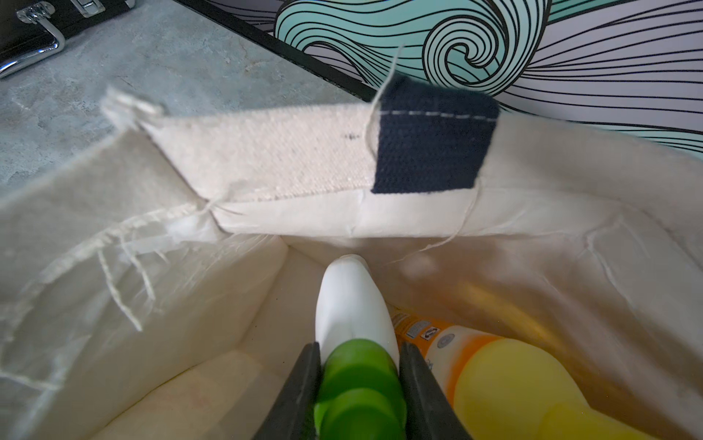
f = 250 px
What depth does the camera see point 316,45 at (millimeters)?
about 381 millimeters
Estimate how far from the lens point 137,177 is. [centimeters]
about 6.9 centimeters
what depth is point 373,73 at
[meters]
about 0.376 meters
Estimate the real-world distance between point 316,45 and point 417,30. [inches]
about 6.4 inches
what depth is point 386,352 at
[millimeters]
about 82 millimeters
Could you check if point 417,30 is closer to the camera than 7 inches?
no
